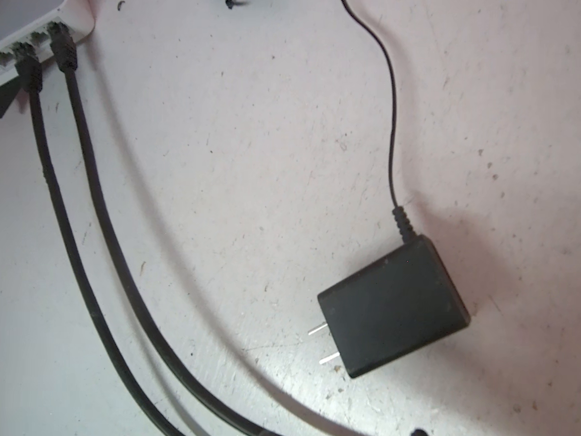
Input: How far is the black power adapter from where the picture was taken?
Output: 125 mm
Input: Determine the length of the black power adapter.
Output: 50 mm
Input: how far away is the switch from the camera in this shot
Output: 243 mm
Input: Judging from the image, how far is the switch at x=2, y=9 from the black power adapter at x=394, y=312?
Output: 347 mm
